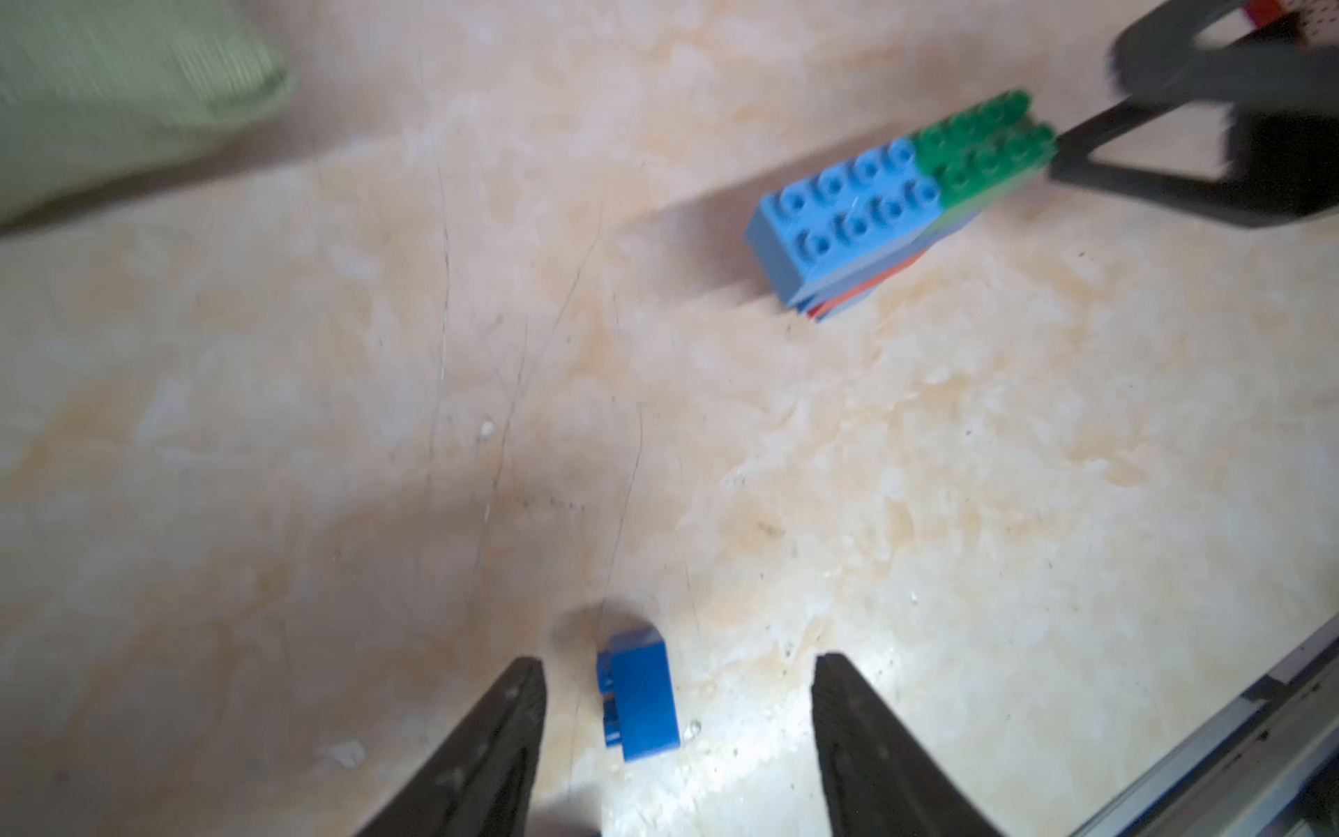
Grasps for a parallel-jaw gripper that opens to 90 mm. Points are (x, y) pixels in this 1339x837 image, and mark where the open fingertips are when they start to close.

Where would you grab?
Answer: [[843, 153], [932, 292]]

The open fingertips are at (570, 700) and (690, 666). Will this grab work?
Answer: Yes

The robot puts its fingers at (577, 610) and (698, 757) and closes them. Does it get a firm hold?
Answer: Yes

